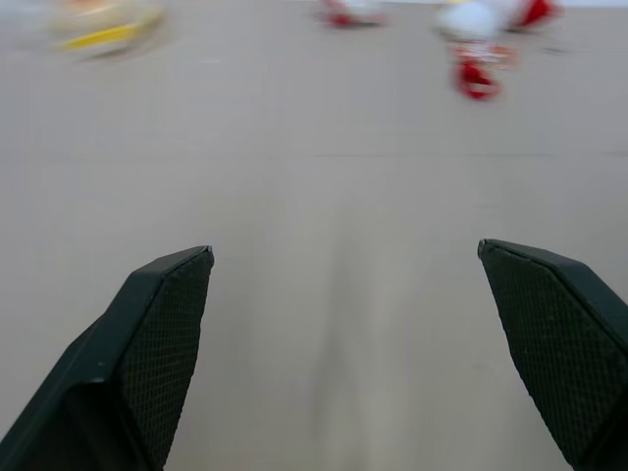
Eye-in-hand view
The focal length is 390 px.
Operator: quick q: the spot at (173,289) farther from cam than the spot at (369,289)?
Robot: No.
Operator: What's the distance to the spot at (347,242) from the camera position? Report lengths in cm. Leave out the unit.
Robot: 22.3
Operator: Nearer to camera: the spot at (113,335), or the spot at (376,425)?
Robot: spot at (113,335)
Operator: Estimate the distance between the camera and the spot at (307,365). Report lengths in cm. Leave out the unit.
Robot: 16.9
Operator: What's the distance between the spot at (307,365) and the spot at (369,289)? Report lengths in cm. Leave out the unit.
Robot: 5.2
